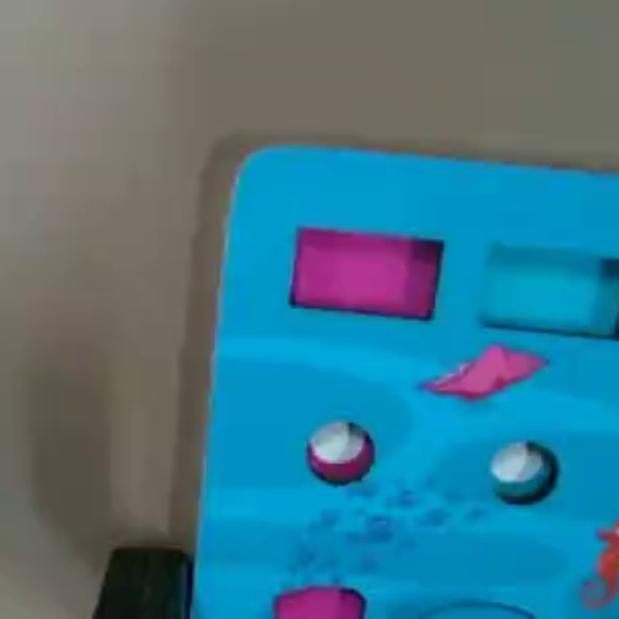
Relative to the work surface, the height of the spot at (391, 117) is 0 mm.
